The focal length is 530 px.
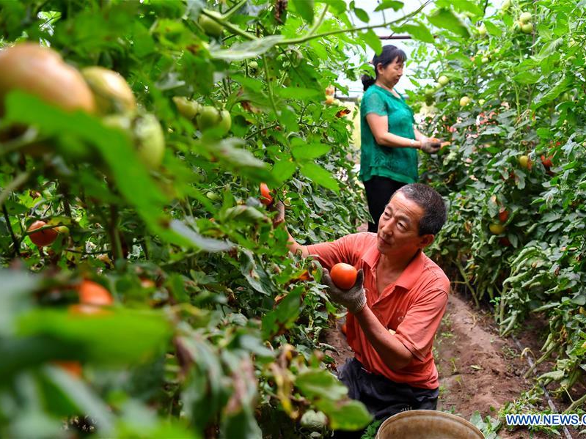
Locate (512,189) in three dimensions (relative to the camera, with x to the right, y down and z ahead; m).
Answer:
(1.29, -0.18, 3.12)

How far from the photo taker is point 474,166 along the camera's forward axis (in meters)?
3.64

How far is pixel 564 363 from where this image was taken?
220 cm

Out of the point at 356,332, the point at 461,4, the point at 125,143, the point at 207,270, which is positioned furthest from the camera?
the point at 356,332

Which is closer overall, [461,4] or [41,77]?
[41,77]

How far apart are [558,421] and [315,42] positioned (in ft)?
6.09

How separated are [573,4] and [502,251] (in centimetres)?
154

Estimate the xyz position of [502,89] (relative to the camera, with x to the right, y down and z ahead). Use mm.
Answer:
(1362, -848, 3445)

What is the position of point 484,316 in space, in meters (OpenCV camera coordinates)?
(1.19, 0.61, 3.30)

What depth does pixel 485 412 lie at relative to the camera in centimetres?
233

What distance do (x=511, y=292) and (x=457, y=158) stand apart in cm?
145

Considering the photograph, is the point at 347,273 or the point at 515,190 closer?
the point at 347,273

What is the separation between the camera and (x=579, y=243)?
2.25m

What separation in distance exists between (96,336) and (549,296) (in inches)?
118

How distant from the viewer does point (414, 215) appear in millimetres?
1729

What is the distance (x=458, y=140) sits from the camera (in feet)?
13.0

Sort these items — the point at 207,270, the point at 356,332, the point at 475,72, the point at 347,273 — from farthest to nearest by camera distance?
1. the point at 475,72
2. the point at 356,332
3. the point at 347,273
4. the point at 207,270

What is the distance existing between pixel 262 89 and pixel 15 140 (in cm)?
72

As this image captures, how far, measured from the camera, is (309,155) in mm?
863

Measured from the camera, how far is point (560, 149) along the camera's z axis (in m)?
2.33

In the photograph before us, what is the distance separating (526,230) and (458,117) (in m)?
1.42

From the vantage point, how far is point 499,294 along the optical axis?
3.43 meters

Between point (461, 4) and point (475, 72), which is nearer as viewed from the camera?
point (461, 4)
